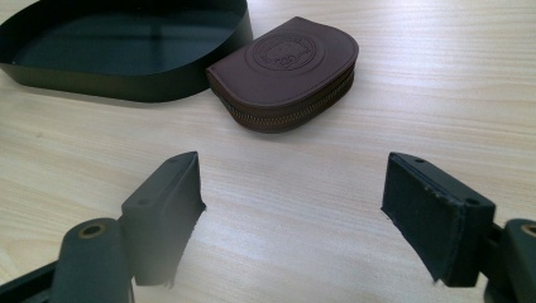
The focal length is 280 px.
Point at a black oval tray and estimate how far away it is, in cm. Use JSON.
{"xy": [121, 49], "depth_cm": 29.3}
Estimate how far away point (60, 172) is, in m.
0.203
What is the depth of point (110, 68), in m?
0.275
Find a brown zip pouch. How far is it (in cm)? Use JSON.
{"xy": [283, 78], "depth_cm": 18.8}
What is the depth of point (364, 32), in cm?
25.1
